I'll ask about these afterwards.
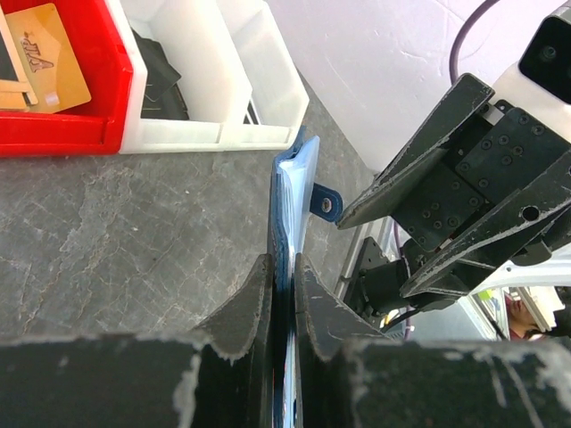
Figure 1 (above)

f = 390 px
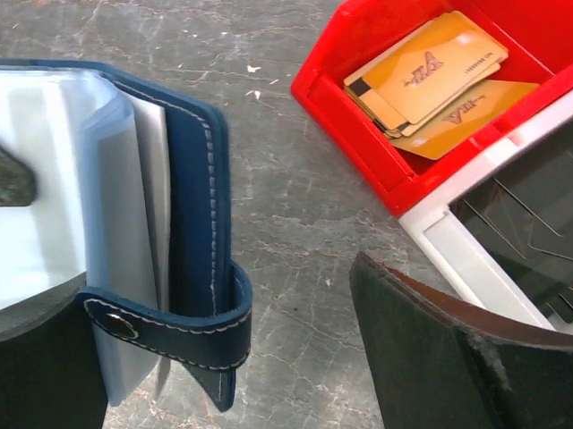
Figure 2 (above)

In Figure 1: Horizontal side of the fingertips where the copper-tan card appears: left
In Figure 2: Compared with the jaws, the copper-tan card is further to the right in the image.
